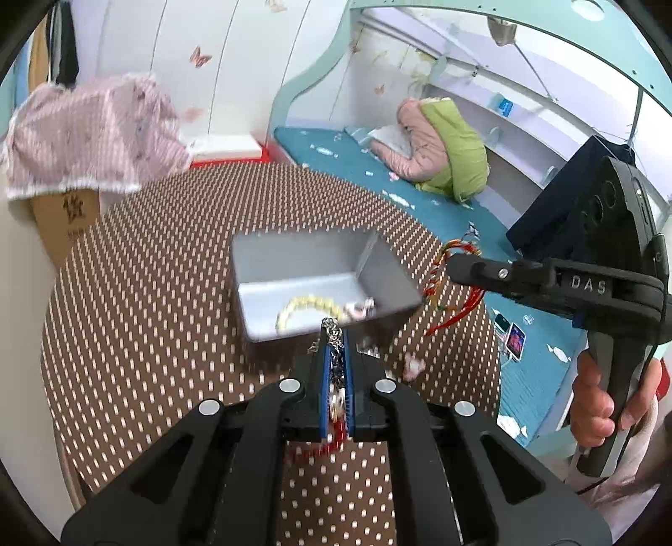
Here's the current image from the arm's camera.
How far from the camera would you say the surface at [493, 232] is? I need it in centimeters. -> About 125.8 cm.
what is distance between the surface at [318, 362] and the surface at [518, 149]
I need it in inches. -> About 68.2 in.
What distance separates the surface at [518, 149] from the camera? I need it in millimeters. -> About 1156 mm.
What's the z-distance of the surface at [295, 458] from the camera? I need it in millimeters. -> About 151 mm.
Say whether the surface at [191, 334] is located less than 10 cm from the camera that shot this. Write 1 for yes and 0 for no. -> 0
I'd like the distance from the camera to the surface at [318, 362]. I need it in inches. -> About 3.6 in.
